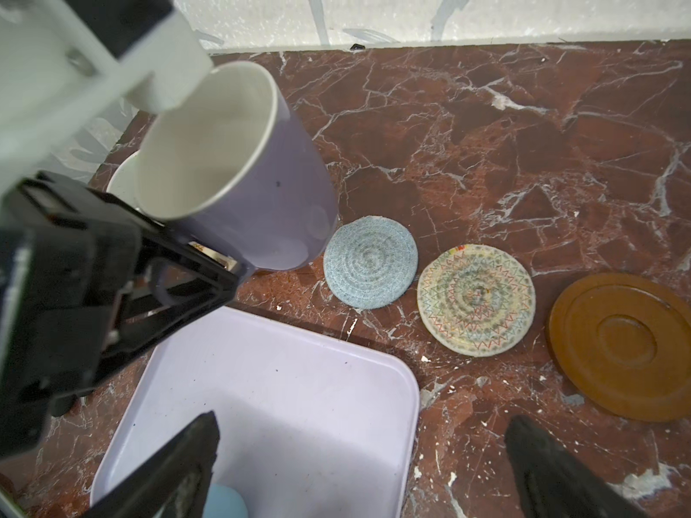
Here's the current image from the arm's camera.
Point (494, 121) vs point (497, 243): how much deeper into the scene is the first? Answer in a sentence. My estimate is 0.058m.
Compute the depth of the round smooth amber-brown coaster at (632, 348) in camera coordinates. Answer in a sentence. I'd estimate 0.226m.
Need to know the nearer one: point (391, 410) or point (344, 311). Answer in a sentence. The closer one is point (391, 410).
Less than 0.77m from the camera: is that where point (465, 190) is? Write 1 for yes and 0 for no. 1
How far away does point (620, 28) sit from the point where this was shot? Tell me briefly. Somewhere near 0.369m.
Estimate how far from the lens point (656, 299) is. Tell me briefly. Somewhere near 0.232m.
